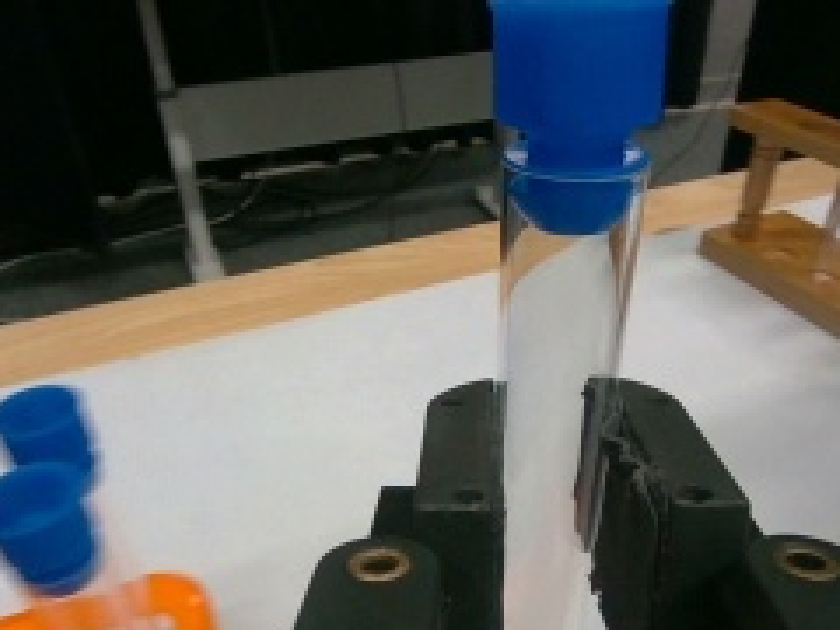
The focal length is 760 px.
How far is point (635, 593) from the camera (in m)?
0.081
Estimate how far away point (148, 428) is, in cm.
32.2
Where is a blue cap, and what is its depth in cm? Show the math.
Position in the image: (29, 502)
Edge pixels: (20, 466), (52, 592)
Apparent span = √((52 - 20)² + (592 - 466)²) = 130 px
Actual span ≈ 2.2 cm
Depth = focal length × actual span / apparent span = 760 × 2.2 / 130 = 12.9 cm
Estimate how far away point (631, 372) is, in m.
0.357
